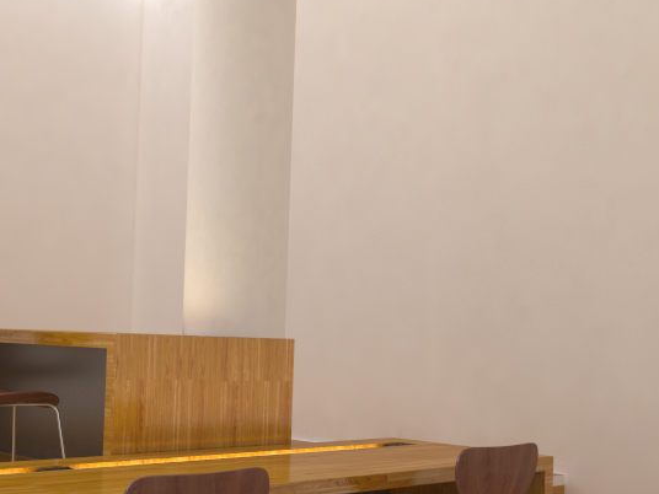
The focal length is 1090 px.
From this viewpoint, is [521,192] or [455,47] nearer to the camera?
[521,192]

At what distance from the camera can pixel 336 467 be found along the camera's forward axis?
3224mm

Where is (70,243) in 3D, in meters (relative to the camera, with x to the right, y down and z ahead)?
(-1.75, -0.02, 7.50)

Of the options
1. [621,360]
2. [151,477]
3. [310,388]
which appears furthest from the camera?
[310,388]

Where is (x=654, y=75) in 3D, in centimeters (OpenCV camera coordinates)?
(149, -78, 499)

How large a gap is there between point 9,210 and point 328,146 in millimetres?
2218

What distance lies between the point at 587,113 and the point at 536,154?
0.33m

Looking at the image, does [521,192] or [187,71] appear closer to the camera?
[521,192]

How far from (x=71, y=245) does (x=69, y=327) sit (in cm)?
56

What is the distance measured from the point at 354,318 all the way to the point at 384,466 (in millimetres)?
2949

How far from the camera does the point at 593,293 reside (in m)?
5.12

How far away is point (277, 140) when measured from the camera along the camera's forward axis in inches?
178

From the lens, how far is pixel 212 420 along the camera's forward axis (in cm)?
368

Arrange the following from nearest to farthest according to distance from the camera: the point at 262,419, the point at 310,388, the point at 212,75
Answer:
the point at 262,419, the point at 212,75, the point at 310,388

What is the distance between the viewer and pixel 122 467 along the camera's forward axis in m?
3.08

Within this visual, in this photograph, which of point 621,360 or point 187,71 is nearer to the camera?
point 621,360

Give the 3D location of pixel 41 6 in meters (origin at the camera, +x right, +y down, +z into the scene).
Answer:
(-1.91, -1.58, 7.43)

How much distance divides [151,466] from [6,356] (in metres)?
2.50

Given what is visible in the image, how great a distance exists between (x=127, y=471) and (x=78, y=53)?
16.8 ft

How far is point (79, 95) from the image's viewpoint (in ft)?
24.9

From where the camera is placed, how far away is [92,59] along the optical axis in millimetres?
7686

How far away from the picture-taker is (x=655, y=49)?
4998 mm

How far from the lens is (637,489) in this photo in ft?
15.9
